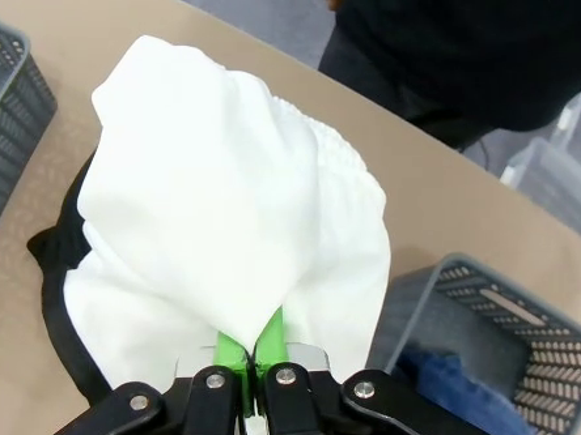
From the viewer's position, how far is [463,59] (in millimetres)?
526

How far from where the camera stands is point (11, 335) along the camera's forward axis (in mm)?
430

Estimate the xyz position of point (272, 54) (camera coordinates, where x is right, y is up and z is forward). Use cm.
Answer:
(-1.9, 18.5, 51.7)

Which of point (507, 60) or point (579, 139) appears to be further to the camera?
point (579, 139)

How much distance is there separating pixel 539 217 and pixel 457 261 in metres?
0.236

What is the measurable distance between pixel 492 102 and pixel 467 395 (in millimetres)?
393

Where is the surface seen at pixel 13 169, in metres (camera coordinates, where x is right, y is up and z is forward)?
(-0.287, 0.048, 0.435)

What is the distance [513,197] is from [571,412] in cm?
26.2

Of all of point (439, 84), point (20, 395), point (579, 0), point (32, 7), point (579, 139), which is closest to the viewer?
point (579, 0)

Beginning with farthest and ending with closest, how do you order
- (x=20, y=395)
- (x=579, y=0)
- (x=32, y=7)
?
(x=32, y=7) > (x=20, y=395) > (x=579, y=0)

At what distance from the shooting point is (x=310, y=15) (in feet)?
4.959

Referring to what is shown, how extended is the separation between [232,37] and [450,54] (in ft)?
0.861

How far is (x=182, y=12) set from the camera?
0.511m

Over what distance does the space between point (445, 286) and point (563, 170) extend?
1.259 metres

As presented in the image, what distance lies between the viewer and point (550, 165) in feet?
4.795

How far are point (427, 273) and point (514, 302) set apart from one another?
100 millimetres

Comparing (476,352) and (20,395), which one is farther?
(476,352)

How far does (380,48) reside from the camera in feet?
2.019

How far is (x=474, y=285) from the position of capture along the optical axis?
0.421 metres

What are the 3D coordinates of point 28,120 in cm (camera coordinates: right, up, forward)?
(-26.1, 9.5, 41.7)

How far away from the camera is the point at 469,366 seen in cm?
49.0

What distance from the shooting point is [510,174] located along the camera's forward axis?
55.60 inches

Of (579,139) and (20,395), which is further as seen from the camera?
(579,139)
